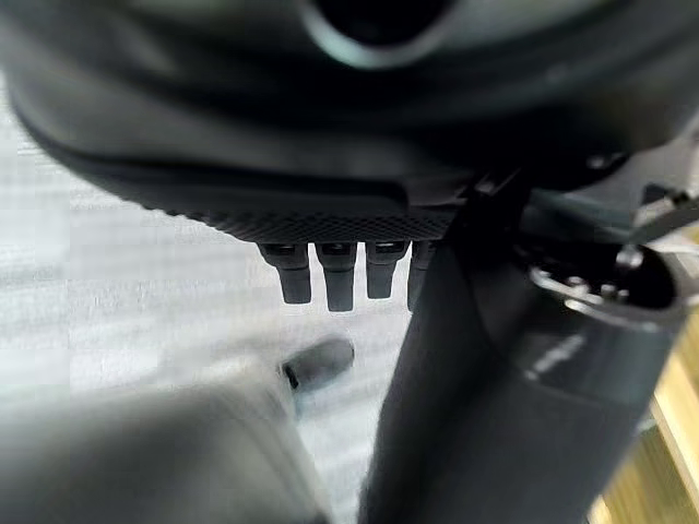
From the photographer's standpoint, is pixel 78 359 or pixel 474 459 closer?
pixel 474 459

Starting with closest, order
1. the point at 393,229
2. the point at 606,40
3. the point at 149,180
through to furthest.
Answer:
the point at 606,40, the point at 149,180, the point at 393,229

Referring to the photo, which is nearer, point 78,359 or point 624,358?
point 624,358

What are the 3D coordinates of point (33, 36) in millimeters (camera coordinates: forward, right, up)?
(42, -43, 31)

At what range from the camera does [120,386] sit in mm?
463

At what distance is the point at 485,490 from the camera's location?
0.061 m

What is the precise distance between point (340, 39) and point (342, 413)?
549mm

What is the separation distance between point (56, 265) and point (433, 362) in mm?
614

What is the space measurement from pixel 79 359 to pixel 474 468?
57.7cm

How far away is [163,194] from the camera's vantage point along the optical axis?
66mm

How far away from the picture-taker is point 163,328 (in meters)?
0.494

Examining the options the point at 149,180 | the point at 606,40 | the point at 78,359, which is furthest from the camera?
the point at 78,359

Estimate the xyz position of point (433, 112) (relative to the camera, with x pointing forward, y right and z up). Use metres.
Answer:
(0.047, 0.010, 0.023)

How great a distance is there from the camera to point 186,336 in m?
0.499

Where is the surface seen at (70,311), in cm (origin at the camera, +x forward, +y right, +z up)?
(47.1, -41.2, -4.8)

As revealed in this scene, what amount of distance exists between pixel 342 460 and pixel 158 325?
1.118 feet

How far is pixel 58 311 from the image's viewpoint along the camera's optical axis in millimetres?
467

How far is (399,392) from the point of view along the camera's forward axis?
7.7 centimetres

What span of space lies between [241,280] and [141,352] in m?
0.170

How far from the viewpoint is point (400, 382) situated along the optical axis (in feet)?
0.252

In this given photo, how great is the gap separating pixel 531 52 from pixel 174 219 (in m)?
0.598

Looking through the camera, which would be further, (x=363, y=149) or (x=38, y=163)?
(x=38, y=163)

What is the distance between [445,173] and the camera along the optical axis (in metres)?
0.057
